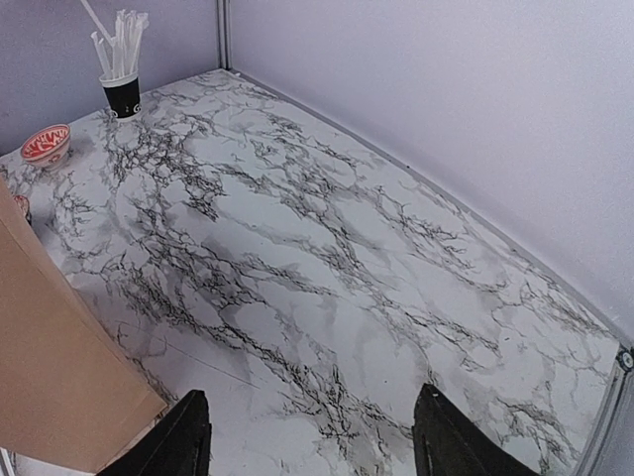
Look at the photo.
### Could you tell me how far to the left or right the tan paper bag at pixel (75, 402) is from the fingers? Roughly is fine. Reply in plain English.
The side offset from the fingertips to the tan paper bag works out to 16cm left.

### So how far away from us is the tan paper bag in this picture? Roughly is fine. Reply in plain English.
The tan paper bag is at a depth of 18cm.

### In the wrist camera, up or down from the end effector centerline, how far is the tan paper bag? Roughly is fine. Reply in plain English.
The gripper's vertical error to the tan paper bag, expressed in its own frame, is 9cm down.

